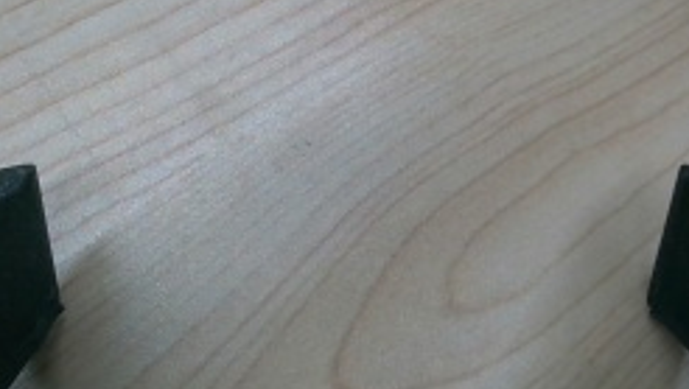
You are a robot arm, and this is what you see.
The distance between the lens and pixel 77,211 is 10.0 centimeters.
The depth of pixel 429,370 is 9.3 centimeters.
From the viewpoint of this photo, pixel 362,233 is 10.2 centimeters away.
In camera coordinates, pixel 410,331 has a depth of 9.6 centimeters.
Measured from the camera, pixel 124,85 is 11.0 centimeters away.
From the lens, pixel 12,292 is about 7.3 centimeters away.
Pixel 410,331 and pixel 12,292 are 5.7 centimeters apart.
